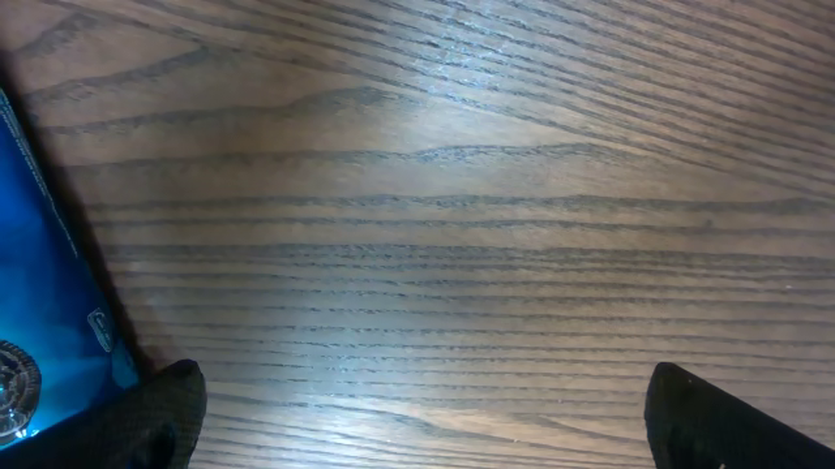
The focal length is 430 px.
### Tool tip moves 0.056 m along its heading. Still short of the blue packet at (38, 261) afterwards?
nope

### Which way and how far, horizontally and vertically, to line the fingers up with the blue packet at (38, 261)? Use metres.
left by 0.108 m, then up by 0.013 m

